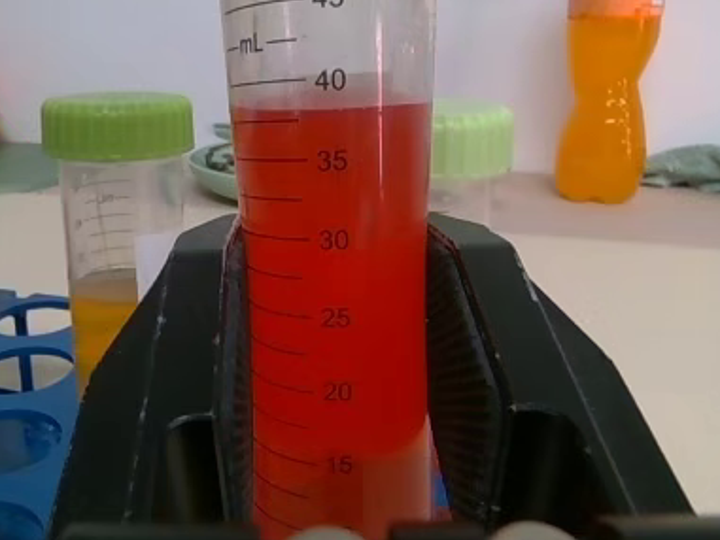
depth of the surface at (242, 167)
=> It's about 9.0 cm away.
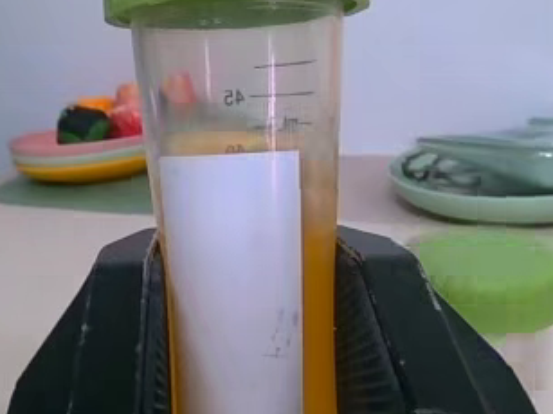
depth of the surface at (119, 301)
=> It's about 7.8 cm away.
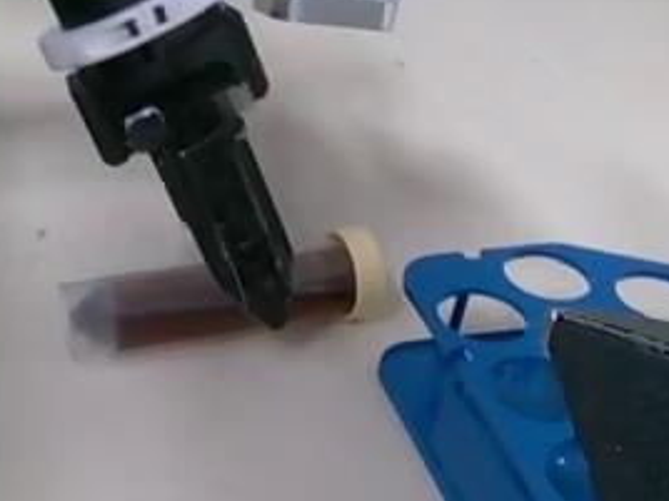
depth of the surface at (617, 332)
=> It's about 9.8 cm away.
